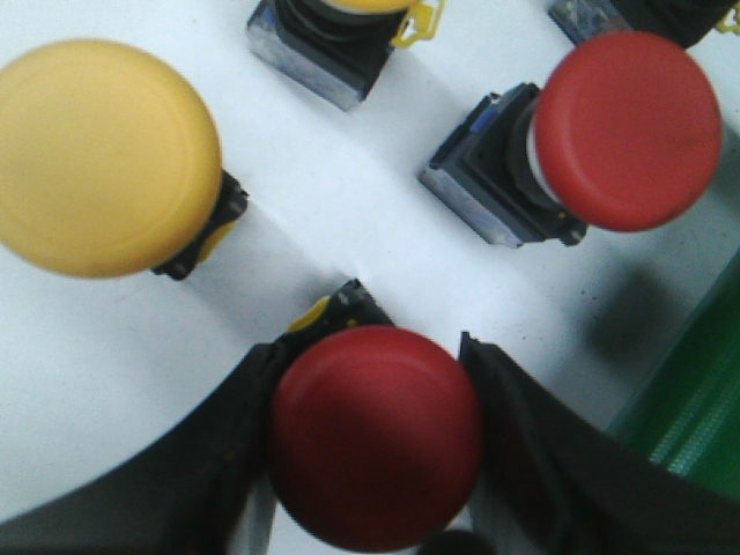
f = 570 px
Is point (36, 402) further away from the camera than point (661, 208)? Reply YES or NO.
YES
Need depth of point (722, 219) from the camera.
0.196 m
Camera distance of point (538, 496)?
0.079 m
